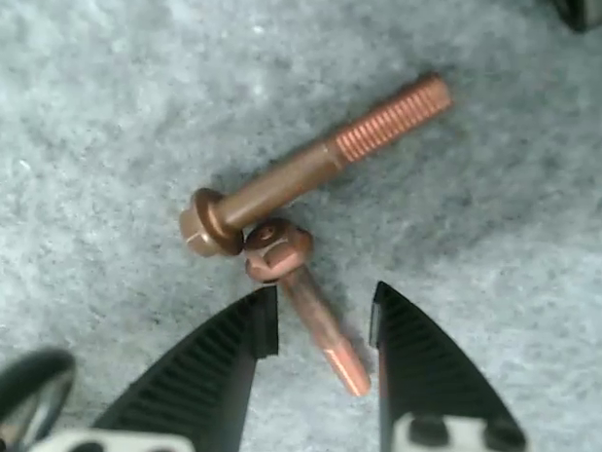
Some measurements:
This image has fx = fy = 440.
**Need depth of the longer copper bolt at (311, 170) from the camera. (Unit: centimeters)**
Roughly 10.9 centimeters

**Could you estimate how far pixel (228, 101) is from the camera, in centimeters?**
Roughly 11.2 centimeters

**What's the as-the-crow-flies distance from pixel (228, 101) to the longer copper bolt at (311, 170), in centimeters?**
Roughly 2.8 centimeters

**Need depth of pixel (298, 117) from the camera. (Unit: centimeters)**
Roughly 11.2 centimeters

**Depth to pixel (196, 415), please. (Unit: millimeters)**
Roughly 83 millimeters

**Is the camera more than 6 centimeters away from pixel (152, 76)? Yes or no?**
Yes

